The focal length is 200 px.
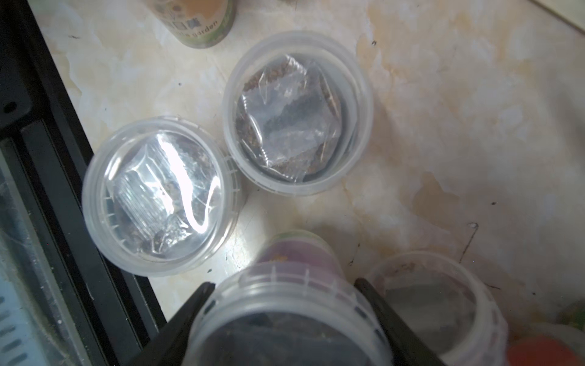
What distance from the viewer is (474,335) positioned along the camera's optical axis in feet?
0.275

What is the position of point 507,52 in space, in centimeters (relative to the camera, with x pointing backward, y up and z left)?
(-15.1, 8.6, -16.3)

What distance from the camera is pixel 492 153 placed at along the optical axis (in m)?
0.150

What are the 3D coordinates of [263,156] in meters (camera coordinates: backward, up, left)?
(-0.099, 0.010, 0.011)

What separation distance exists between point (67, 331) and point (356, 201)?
9.31 inches

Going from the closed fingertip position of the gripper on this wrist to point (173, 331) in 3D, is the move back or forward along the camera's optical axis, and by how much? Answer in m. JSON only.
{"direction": "back", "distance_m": 0.029}

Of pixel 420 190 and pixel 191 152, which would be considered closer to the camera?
pixel 191 152

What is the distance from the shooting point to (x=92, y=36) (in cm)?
16.4

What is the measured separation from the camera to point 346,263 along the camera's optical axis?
15.1 cm

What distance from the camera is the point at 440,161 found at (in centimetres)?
15.1

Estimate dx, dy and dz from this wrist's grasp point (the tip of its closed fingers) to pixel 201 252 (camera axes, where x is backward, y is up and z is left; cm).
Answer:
(0.0, 1.8, 4.0)

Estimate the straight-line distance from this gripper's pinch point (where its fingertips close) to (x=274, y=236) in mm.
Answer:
55

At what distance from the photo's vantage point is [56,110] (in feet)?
0.538

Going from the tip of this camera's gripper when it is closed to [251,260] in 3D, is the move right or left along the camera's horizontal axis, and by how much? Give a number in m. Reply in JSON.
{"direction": "left", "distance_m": 0.027}

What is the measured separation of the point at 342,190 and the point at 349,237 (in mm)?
33

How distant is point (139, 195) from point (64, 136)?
0.132 m

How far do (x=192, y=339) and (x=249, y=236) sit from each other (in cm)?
8.8

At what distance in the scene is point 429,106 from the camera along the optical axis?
0.152m

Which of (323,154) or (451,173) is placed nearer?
(323,154)

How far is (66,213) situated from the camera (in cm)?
15.9

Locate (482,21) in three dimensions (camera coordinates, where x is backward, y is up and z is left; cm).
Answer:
(-15.2, 10.8, -14.6)

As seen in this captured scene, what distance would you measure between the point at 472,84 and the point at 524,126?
4.7 cm

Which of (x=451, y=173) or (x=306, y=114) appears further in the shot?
(x=451, y=173)

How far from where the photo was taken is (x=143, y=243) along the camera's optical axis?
0.097m
